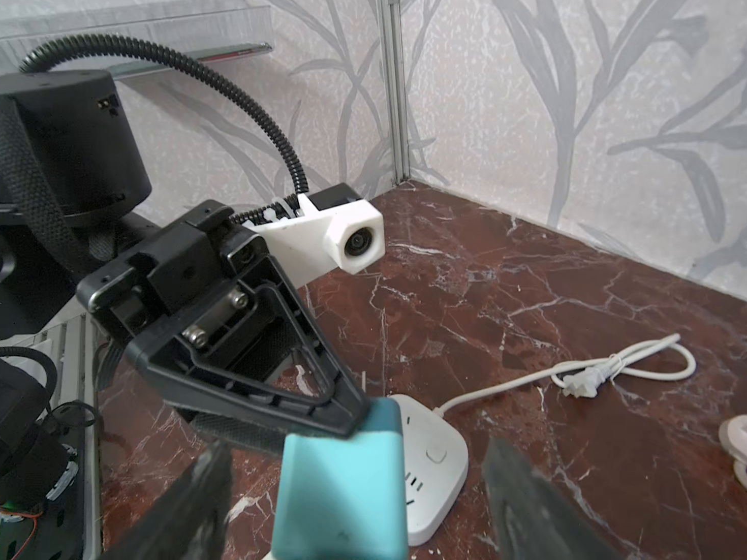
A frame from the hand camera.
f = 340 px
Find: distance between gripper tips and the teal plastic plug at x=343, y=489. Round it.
Distance is 0.02 m.
